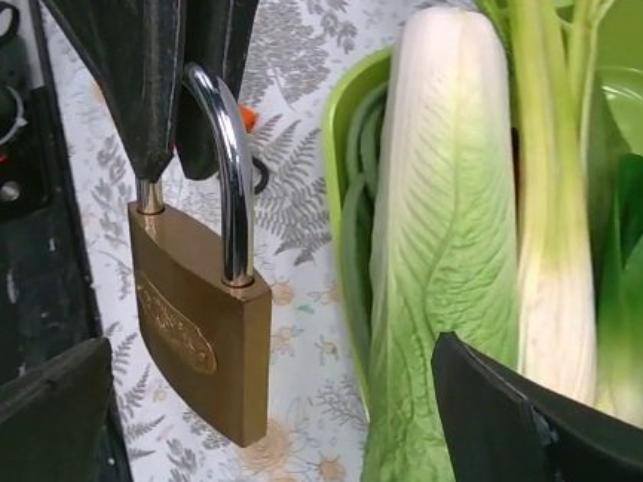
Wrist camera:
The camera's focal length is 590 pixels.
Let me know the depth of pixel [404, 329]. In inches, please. It's 12.0 inches away.
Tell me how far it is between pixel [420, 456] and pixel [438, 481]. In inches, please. The distance is about 0.6 inches.
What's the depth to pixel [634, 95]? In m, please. 0.463 metres from the camera.
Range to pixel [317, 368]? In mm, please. It's about 441 millimetres away.
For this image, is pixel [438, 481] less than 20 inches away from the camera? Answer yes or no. yes
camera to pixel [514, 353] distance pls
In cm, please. Somewhere near 31.4 centimetres.
